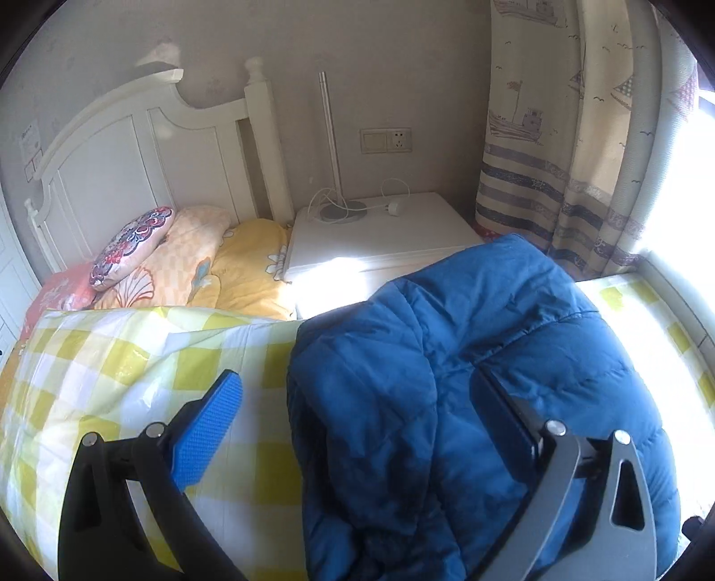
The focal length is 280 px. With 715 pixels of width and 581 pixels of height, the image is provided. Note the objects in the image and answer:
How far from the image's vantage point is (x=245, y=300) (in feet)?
2.03

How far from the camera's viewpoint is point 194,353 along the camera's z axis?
10.84 inches

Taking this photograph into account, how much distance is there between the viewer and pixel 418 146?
0.83m

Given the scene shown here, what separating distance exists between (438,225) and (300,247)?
0.39 meters

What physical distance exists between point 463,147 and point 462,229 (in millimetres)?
367

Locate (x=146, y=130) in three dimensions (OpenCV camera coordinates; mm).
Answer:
(-727, -568, 614)

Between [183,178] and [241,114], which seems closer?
[241,114]

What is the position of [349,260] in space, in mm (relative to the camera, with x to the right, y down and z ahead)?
(-17, -81, 653)

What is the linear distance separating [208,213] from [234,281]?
322 millimetres

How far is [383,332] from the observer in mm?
155

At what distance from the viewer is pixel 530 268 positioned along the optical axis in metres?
0.19

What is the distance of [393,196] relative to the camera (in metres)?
0.91

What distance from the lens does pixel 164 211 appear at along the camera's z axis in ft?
2.29

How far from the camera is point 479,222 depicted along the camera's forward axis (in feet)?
2.40

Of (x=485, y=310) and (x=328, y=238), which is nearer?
(x=485, y=310)

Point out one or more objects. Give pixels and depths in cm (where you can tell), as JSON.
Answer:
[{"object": "white nightstand", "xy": [380, 237], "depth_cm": 71.7}, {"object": "white headboard", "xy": [134, 157]}, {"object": "yellow-checked bed cover", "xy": [134, 371], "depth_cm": 24.0}, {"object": "blue puffer jacket", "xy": [457, 402]}]

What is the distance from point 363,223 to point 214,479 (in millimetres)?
724
